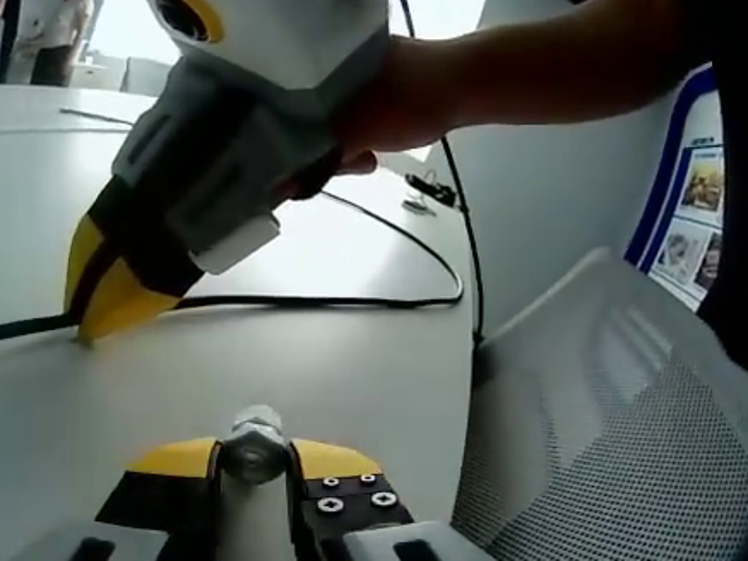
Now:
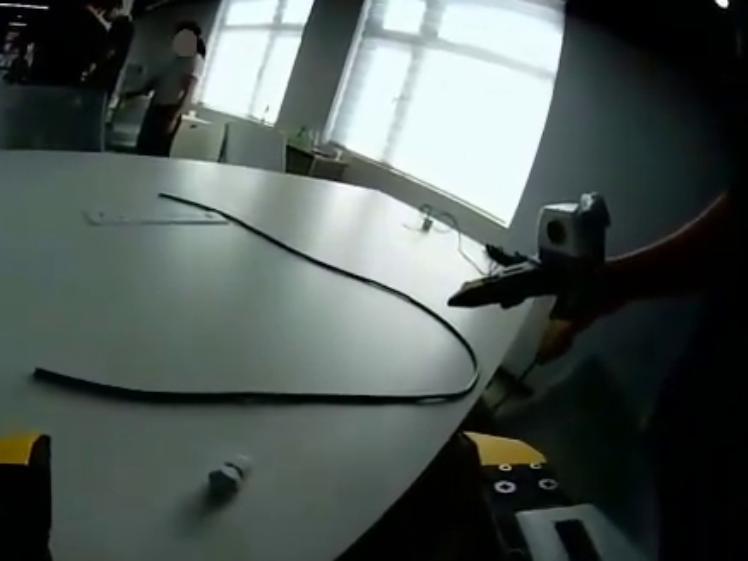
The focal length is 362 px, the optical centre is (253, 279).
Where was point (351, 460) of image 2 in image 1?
[383, 386]
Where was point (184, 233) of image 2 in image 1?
[81, 140]
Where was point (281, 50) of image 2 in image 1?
out of view
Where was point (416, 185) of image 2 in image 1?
hidden
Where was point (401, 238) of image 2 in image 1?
hidden
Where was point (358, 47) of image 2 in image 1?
out of view
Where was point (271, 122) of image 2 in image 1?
[170, 63]
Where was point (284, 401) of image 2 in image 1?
[265, 312]
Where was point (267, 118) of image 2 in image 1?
[167, 60]
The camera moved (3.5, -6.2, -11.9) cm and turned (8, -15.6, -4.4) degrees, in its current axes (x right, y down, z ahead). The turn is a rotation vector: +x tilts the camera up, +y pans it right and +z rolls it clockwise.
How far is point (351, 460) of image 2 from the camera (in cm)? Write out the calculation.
Same point in image 1: (383, 386)
Lens distortion: too large to triangulate
Depth by eye: about 28.0 cm
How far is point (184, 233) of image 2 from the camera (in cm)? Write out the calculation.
Same point in image 1: (81, 140)
Lens distortion: too large to triangulate
Depth by eye: about 63.6 cm
